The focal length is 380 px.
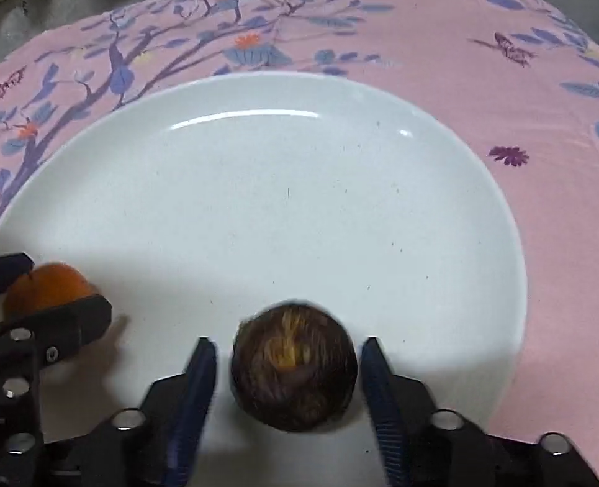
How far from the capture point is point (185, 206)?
7.88 inches

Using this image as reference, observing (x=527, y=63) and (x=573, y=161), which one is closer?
(x=573, y=161)

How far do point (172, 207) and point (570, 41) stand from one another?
1.532 feet

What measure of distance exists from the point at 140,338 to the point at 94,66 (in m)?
0.340

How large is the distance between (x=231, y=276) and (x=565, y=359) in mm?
156

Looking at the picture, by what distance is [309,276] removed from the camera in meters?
0.168

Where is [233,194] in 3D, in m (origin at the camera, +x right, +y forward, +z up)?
(-0.035, 0.202, 0.026)

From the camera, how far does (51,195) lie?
0.191 m

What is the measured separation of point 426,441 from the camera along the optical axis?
0.068 metres

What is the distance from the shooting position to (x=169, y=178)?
8.41 inches

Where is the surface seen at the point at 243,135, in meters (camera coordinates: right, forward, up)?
(-0.034, 0.224, 0.065)

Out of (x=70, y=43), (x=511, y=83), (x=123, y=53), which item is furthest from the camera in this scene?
(x=70, y=43)

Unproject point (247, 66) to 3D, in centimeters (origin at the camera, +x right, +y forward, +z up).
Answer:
(-4.4, 29.9, 15.0)

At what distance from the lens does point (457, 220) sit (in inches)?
6.53

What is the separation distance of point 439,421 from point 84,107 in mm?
355

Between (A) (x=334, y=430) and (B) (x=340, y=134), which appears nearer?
(A) (x=334, y=430)

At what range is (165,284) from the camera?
0.171m

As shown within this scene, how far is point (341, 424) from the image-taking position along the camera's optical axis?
12.5cm

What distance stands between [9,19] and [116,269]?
1.317m

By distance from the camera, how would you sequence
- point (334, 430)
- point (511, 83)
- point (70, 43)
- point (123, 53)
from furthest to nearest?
point (70, 43) → point (123, 53) → point (511, 83) → point (334, 430)

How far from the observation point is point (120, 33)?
1.308ft

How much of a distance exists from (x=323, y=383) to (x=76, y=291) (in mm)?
104

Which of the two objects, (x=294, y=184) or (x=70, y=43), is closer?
(x=294, y=184)
